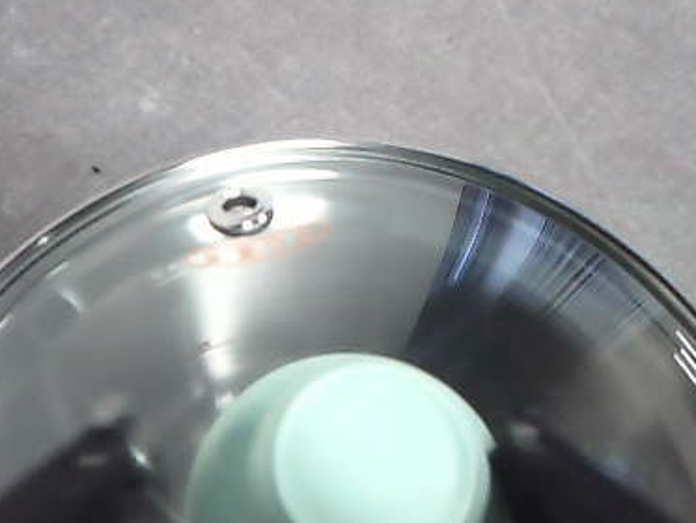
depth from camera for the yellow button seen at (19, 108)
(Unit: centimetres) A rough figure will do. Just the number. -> not in the image
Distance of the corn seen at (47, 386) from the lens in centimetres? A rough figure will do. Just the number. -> not in this picture
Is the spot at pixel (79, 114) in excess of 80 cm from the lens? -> no
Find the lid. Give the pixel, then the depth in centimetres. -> (321, 402), 11 cm
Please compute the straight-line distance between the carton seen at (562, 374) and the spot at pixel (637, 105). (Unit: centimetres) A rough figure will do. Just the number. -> no carton in this image
